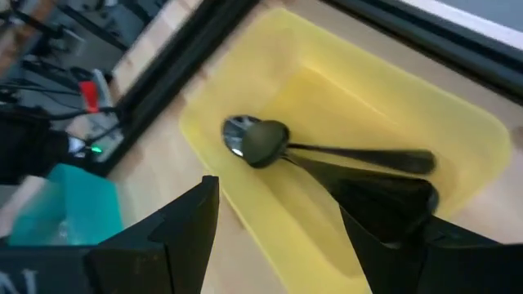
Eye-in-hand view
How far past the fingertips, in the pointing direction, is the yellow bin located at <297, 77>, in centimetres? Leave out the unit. 16.9
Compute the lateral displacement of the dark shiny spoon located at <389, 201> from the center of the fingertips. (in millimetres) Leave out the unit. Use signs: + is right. 30
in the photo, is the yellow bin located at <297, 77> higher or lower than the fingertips higher
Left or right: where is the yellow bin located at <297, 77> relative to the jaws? right
